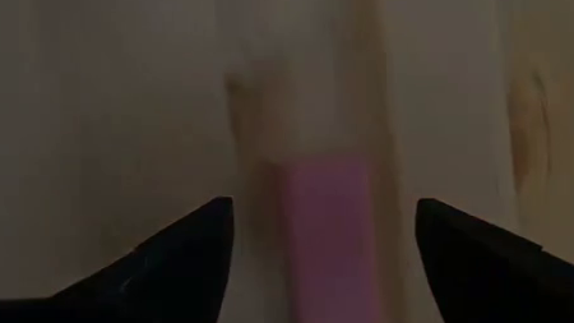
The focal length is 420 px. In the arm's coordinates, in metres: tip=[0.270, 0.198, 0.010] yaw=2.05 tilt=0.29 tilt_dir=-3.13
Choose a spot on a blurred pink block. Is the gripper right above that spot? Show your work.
Blurred pink block: at (329, 236)
Where the gripper would land: (314, 196)
Offset right in the picture ≈ 0.005 m
Offset up in the picture ≈ -0.012 m
Picture right, in the arm's axes = (cos(yaw), sin(yaw)) = (cos(2.05), sin(2.05)) = (-0.461, 0.887)
Picture up, in the arm's axes = (-sin(yaw), cos(yaw)) = (-0.887, -0.461)
Move = offset right × picture right + offset up × picture up = 0.005 × (-0.461, 0.887) + (-0.012) × (-0.887, -0.461) = (0.008, 0.010) m
New position = tip + move = (0.270, 0.198) + (0.008, 0.010) = (0.278, 0.208) m
Length of the move = √(0.008² + 0.010²) = 0.013 m
Lined up (within 0.02 m)? 0.013 < 0.02, so yes
